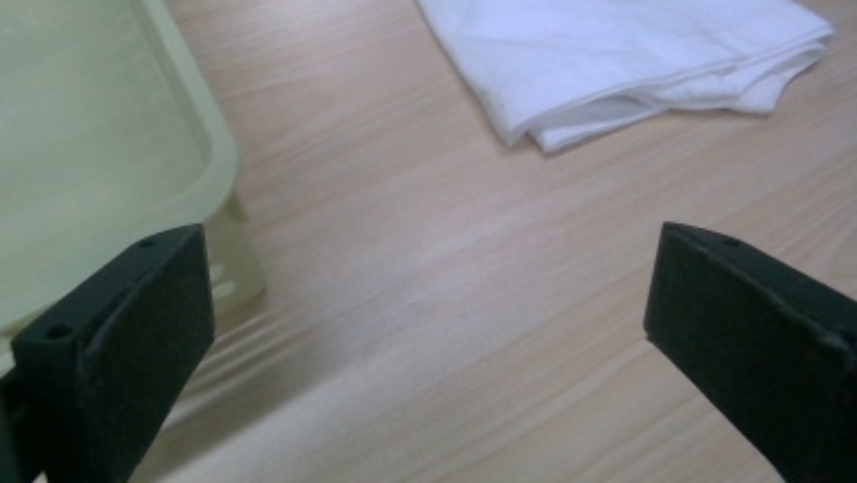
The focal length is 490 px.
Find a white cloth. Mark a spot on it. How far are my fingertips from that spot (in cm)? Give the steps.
Where the fingertips would meet: pixel (420, 245), depth ≈ 11.4 cm
White cloth: pixel (598, 34), depth ≈ 23.2 cm
Ahead = object depth - fingertip depth = 23.2 - 11.4 = 11.8 cm
Right of the fingertips ≈ 9.5 cm
Down from the fingertips ≈ -9.2 cm
Total distance = √(ahead² + right² + down²) = √(11.8² + 9.5² + (-9.2)²) = 17.7 cm
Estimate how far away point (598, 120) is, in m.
0.219
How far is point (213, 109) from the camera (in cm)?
12.1
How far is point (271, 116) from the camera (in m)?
0.227
